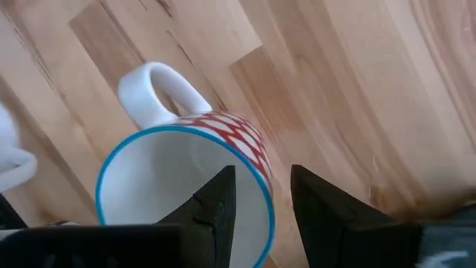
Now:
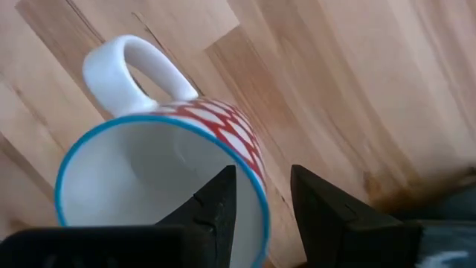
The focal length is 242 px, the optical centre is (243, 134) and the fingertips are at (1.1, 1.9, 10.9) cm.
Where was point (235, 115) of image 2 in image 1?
[244, 125]
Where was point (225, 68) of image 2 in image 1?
[246, 83]
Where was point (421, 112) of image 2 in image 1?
[428, 133]
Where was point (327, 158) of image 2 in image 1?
[336, 169]
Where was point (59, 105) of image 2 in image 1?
[96, 109]
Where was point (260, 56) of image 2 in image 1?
[278, 74]
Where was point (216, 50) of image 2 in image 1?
[238, 66]
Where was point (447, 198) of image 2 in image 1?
[452, 218]
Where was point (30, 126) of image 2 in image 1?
[68, 126]
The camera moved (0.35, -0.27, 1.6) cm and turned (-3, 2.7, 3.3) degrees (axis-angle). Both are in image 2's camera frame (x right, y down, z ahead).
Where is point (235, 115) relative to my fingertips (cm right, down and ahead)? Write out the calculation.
Same point in image 1: (244, 125)
Lens distortion: small
With the camera's turn undone = (244, 125) rotated by (3, -2.7, -3.3) degrees = (232, 113)
Disparity in x = 232 - 235 = -3 px, too small to triangulate
Depth by eye ≈ 14.8 cm
Right of the camera = (x - centre x) × depth / focal length = (235 - 243) × 14.8 / 242 = -0.5 cm
Down from the camera = (y - centre y) × depth / focal length = (115 - 134) × 14.8 / 242 = -1.2 cm
Offset = (right, down, depth) - fingertips = (-0.5, -1.2, 14.8) - (1.1, 1.9, 10.9) = (-1.6, -3.1, 3.9) cm
Between the fingers? no
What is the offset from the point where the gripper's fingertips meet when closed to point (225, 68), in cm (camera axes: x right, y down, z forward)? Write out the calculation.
Same point in image 1: (246, 83)
Lens distortion: small
With the camera's turn undone = (246, 83) rotated by (3, -2.7, -3.3) degrees = (231, 70)
Disparity in x = 231 - 225 = 6 px, too small to triangulate
Depth by eye ≈ 17.6 cm
Right of the camera = (x - centre x) × depth / focal length = (225 - 243) × 17.6 / 242 = -1.3 cm
Down from the camera = (y - centre y) × depth / focal length = (68 - 134) × 17.6 / 242 = -4.8 cm
Offset = (right, down, depth) - fingertips = (-1.3, -4.8, 17.6) - (1.1, 1.9, 10.9) = (-2.4, -6.7, 6.7) cm
Between the fingers? no
